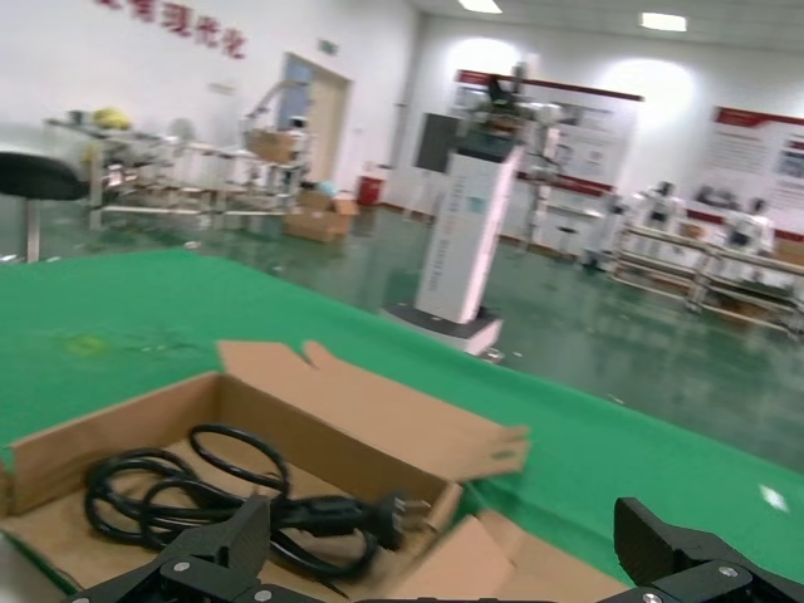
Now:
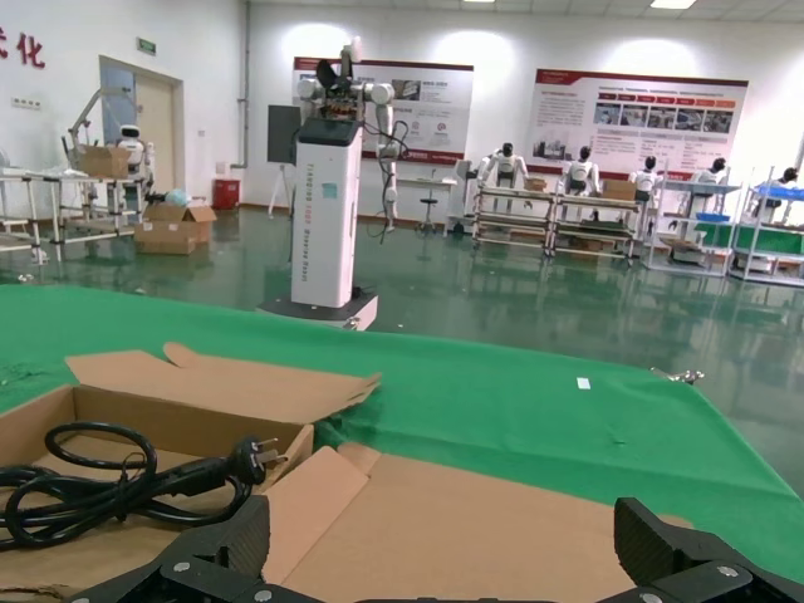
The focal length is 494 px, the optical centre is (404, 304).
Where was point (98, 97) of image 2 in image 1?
[279, 88]
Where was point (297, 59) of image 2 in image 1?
[460, 72]
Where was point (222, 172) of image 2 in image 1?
[369, 170]
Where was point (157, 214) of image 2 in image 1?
[307, 200]
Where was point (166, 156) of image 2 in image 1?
[324, 148]
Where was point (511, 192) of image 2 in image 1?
[661, 236]
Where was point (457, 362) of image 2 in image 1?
[611, 431]
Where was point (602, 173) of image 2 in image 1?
[776, 231]
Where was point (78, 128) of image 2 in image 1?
[255, 114]
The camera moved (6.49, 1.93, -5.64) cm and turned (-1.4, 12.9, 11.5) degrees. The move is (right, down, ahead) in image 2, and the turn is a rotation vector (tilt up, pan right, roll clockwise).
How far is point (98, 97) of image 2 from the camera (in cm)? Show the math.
In image 1: (279, 88)
Lens distortion: small
With the camera's turn undone = (279, 88) rotated by (1.4, -12.9, -11.5) degrees = (101, 96)
Disparity in x = 101 - 98 = 3 px, too small to triangulate
Depth by eye ≈ 503.6 cm
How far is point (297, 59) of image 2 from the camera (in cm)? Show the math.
In image 1: (460, 72)
Lens distortion: small
With the camera's turn undone = (460, 72) rotated by (1.4, -12.9, -11.5) degrees = (299, 59)
Disparity in x = 299 - 297 = 2 px, too small to triangulate
Depth by eye ≈ 654.2 cm
